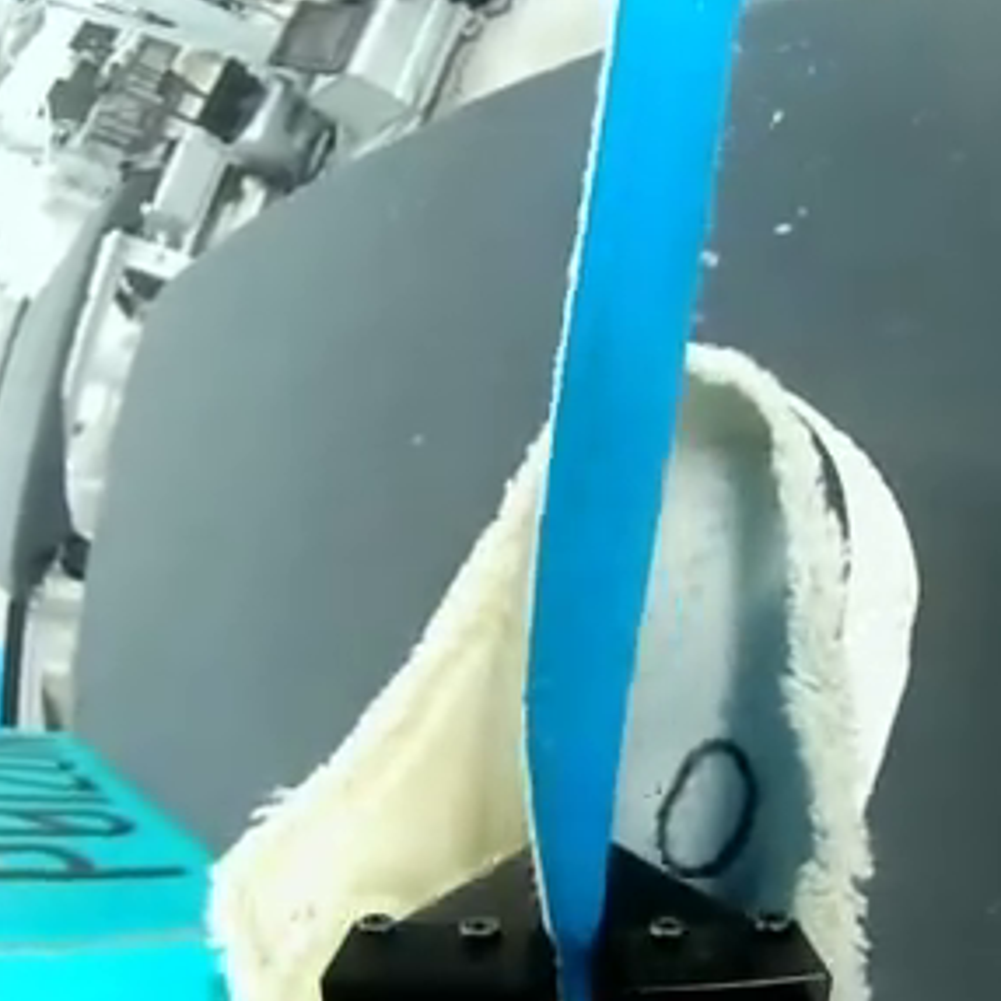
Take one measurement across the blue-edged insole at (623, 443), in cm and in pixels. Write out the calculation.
Real size: about 1.1 cm
Opposite edges: (547, 434), (672, 450)
Size in pixels = sqrt((672 - 547)^2 + (450 - 434)^2) = 126 px
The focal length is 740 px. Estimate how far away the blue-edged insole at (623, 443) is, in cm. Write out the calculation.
Depth = focal length * real size / size in pixels = 740 * 1.1 / 126 = 6.5 cm
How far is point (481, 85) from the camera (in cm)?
154.1
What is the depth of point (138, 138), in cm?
262.1
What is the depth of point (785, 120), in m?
0.175
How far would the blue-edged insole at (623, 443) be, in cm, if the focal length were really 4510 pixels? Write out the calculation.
Depth = focal length * real size / size in pixels = 4510 * 1.1 / 126 = 39.4 cm
